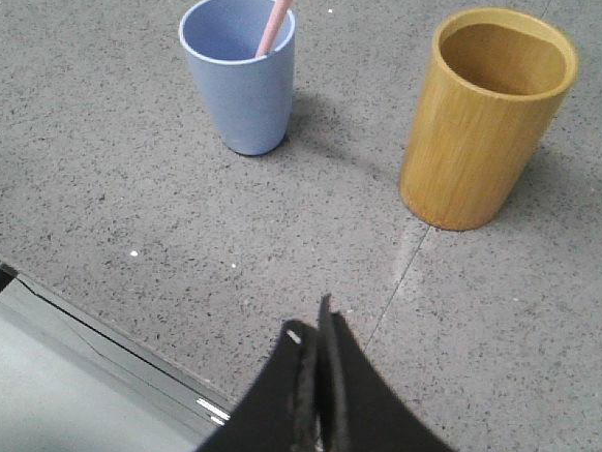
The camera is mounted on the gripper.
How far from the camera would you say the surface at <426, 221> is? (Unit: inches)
14.9 inches
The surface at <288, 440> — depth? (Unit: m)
0.069 meters
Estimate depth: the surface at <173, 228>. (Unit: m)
0.384 meters
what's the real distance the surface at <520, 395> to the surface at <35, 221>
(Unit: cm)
35.8 centimeters
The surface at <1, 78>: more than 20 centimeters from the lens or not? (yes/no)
yes
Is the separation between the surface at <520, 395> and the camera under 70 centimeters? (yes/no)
yes
